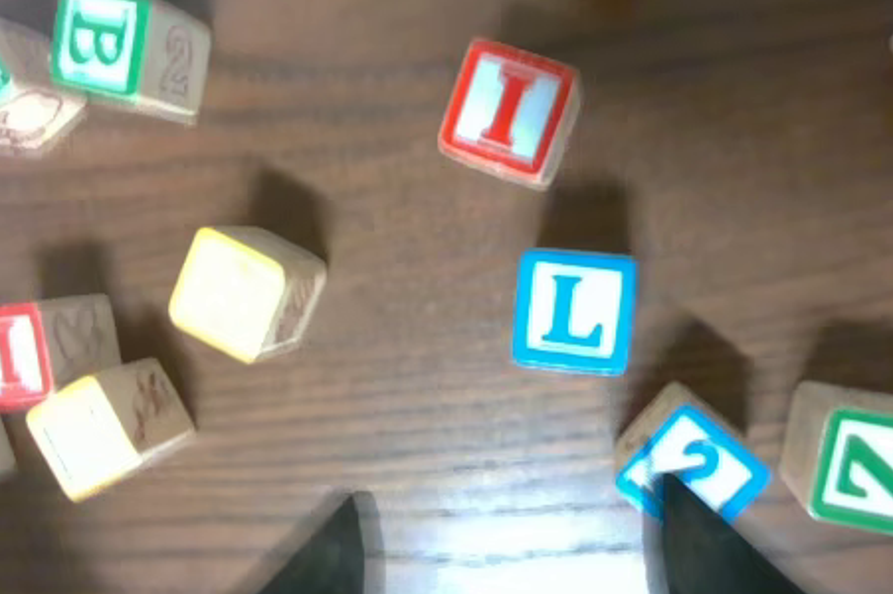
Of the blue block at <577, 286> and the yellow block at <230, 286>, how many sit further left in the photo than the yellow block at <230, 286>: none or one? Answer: none
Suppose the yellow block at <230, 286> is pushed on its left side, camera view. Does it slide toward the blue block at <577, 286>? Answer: yes
